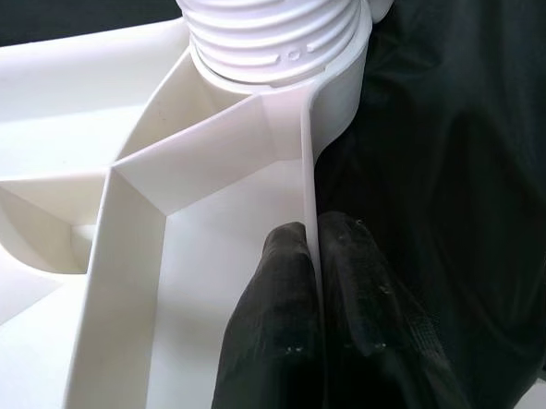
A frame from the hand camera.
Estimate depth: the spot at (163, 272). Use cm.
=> 13.4 cm
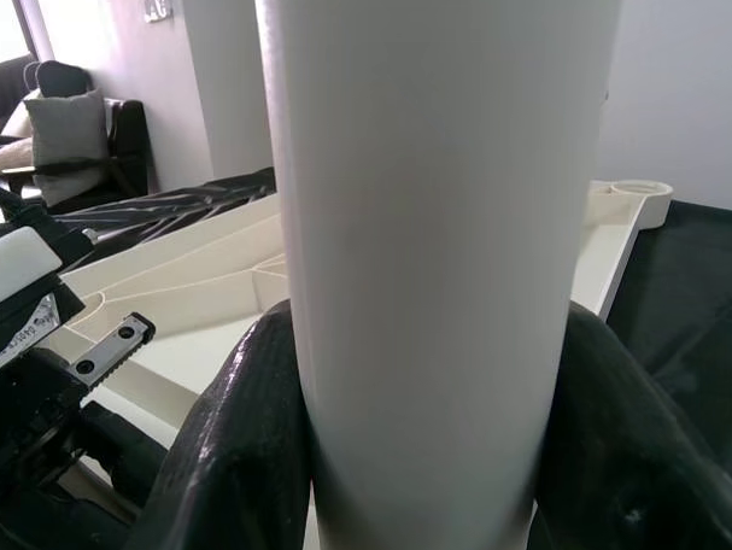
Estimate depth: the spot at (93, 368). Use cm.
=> 18.4 cm
